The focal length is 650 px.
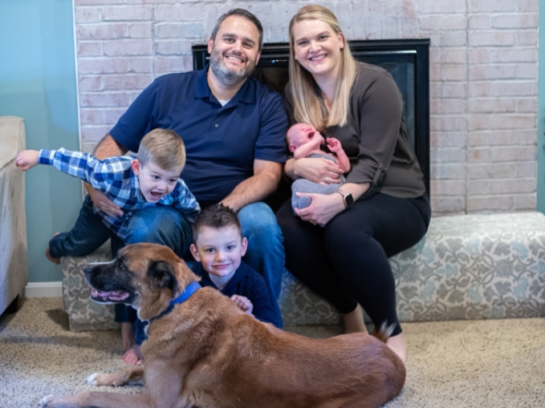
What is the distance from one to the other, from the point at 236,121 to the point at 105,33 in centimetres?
87

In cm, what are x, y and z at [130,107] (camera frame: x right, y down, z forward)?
(-55, -38, 252)

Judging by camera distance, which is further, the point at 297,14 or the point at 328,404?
the point at 297,14

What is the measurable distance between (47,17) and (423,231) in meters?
1.87

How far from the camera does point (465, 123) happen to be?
3024mm

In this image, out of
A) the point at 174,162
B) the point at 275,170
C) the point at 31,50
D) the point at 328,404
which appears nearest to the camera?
the point at 328,404

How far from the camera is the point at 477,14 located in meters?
2.94

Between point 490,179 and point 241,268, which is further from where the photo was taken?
point 490,179

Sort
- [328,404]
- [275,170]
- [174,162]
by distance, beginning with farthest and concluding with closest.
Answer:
[275,170], [174,162], [328,404]

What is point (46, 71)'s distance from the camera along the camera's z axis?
290 cm

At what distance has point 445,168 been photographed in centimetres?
306

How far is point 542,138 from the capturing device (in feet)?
10.2

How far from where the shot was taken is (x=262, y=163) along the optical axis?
245cm

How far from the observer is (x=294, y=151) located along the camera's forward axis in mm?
2443

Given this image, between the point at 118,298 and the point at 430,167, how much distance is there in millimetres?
1776

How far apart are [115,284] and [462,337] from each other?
1336mm

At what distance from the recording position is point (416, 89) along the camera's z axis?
2.91 metres

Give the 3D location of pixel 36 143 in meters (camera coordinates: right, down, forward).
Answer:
(-1.07, -0.28, 2.95)

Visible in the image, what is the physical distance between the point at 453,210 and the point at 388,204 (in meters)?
0.89

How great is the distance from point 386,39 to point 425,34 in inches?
7.4

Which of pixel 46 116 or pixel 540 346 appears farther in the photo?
pixel 46 116

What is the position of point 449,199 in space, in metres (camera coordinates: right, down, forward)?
(0.85, -0.02, 3.09)

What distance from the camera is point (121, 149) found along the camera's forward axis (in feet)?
8.35
